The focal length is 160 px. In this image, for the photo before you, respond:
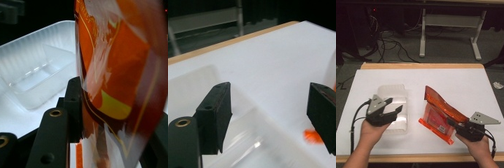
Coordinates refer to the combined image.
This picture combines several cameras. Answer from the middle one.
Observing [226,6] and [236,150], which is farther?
[226,6]

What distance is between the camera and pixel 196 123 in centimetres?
6.6

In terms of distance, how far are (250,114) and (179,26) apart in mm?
1579

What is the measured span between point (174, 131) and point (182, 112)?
0.212 metres

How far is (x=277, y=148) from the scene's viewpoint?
0.228 m

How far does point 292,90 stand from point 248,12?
174.9cm

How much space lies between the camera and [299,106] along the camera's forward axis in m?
0.305

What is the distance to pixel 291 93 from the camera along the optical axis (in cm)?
33.3

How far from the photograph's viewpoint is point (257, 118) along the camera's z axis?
23.9 centimetres

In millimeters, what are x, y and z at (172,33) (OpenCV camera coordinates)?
(-745, -466, 1487)

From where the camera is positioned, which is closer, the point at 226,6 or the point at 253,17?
the point at 226,6

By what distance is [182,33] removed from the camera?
1.712 metres

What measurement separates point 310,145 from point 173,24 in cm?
161.5

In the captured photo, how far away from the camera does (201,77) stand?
0.248m

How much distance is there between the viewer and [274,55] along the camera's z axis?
0.443 metres

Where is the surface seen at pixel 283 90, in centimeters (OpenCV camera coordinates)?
(6.8, 1.5, 33.8)

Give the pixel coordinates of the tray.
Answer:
(172,104)

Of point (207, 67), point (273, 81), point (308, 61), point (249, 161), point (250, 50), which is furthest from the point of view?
point (250, 50)
